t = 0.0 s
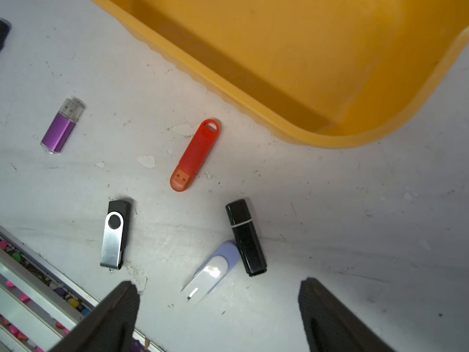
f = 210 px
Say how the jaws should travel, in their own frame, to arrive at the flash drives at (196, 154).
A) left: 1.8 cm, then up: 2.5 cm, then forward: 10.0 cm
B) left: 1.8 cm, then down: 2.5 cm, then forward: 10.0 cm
A
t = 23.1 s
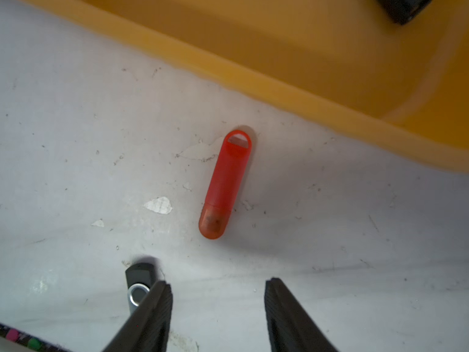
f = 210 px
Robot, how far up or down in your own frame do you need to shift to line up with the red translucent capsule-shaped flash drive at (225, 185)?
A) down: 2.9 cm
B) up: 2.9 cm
B
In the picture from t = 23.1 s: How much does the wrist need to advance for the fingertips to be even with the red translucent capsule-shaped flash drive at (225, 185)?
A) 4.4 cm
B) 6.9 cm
A
